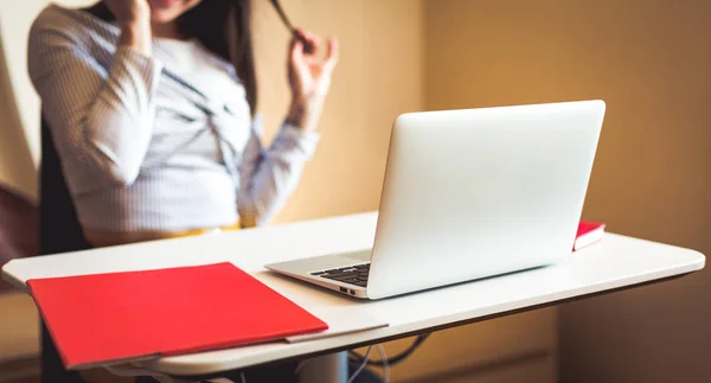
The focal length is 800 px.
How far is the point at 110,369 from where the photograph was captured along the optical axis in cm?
86

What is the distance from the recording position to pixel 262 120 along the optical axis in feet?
7.68

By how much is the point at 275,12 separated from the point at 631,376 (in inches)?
56.0

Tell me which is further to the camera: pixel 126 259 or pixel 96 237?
pixel 96 237

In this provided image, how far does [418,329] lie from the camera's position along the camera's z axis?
0.99m

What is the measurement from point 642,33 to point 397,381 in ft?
3.89

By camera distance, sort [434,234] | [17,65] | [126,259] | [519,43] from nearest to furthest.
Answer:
[434,234], [126,259], [17,65], [519,43]

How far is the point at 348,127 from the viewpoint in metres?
2.55

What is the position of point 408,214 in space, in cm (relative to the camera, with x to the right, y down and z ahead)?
(7, 3, 104)

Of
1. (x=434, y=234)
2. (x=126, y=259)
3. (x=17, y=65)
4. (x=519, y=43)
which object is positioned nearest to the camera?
(x=434, y=234)

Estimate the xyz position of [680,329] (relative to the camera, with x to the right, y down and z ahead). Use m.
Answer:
(0.82, 0.35, 2.03)

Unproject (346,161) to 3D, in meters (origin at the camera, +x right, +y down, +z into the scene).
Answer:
(-0.03, -0.09, 2.56)

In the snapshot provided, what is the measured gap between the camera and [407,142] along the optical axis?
0.99 meters

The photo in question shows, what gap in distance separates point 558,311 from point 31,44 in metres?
1.61

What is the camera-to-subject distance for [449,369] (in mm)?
2260

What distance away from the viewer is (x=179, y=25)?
7.06 ft

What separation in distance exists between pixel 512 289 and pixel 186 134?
1277 mm

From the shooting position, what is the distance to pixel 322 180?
98.8 inches

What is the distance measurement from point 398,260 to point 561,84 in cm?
138

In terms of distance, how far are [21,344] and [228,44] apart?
3.17 feet

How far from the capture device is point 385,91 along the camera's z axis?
2.63 metres

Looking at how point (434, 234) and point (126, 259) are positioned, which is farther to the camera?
point (126, 259)

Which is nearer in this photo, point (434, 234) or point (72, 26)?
point (434, 234)
